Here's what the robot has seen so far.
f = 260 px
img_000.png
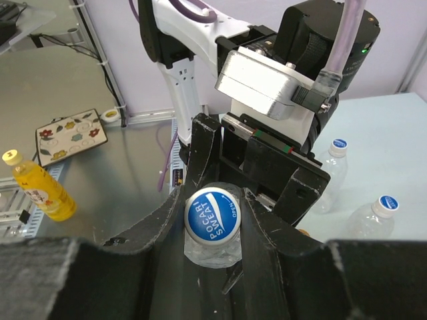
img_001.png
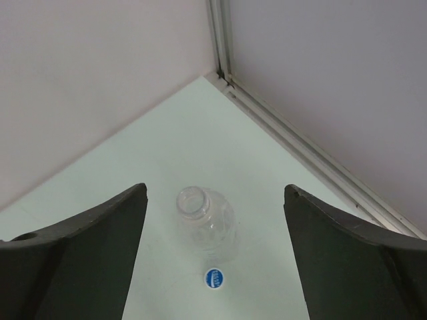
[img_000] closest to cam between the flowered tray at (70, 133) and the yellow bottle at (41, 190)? The yellow bottle.
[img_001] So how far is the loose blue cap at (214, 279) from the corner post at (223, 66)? 425 mm.
